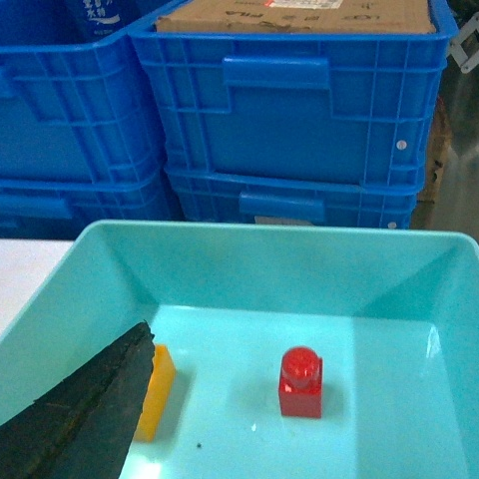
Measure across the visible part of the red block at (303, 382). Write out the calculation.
Physical size ≈ 3.0 cm
Edge pixels: (280, 381), (321, 383)
Apparent size = √((321 − 280)² + (383 − 381)²) = 41 px
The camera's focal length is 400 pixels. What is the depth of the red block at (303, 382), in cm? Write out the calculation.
Distance = focal length × physical size ÷ apparent size = 400 × 3.0 ÷ 41 = 29.3 cm
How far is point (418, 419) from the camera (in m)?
0.299
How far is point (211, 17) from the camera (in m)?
0.449
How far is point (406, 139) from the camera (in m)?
0.415
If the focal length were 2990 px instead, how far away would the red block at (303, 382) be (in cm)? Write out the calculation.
Distance = focal length × physical size ÷ apparent size = 2990 × 3.0 ÷ 41 = 218.8 cm
